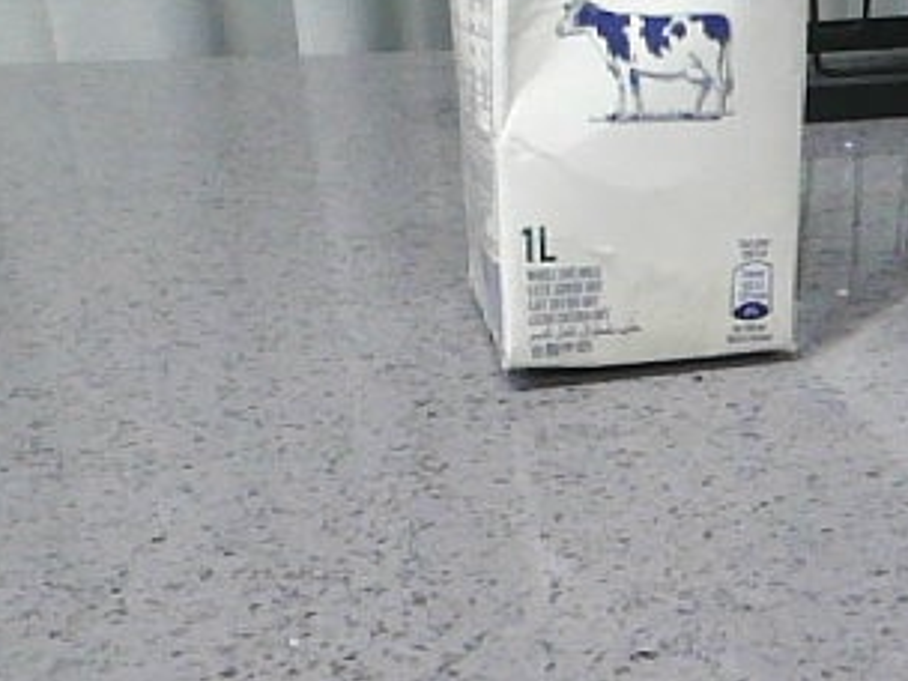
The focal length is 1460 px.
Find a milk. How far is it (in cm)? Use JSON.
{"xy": [628, 10], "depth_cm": 31.9}
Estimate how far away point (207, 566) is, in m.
0.287
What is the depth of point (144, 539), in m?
0.297
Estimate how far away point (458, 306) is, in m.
0.411
